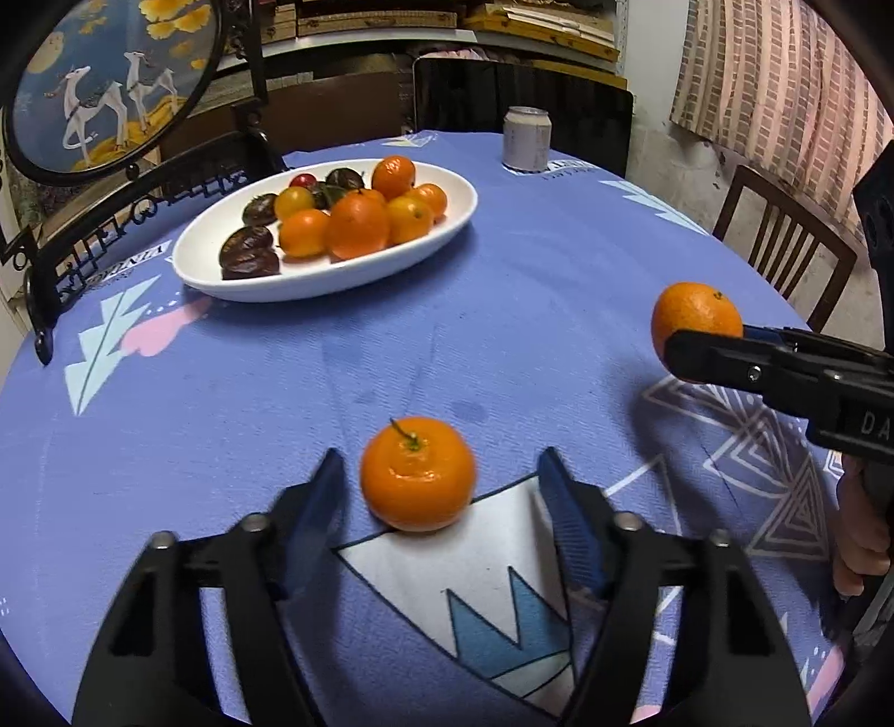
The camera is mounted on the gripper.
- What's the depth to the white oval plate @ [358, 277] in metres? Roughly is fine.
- Somewhere near 0.18 m.
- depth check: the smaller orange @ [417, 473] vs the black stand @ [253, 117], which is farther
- The black stand is the more distant one.
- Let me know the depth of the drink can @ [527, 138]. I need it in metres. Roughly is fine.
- About 0.37 m from the camera.
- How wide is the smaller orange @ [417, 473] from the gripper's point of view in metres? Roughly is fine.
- Just about 0.04 m.
